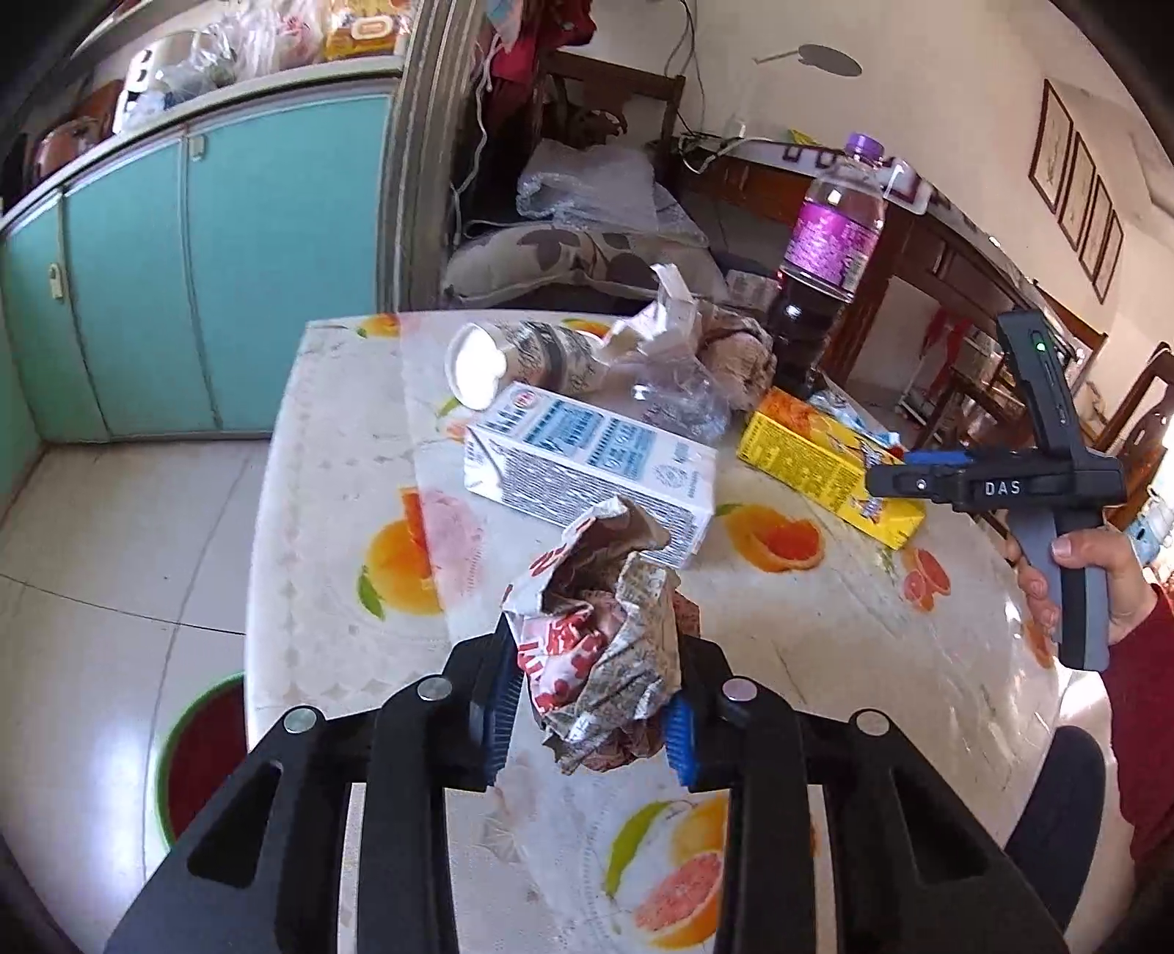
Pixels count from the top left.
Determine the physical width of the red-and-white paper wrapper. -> approximately 0.034 meters
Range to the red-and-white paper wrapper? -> approximately 0.090 meters
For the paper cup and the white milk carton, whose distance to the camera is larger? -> the paper cup
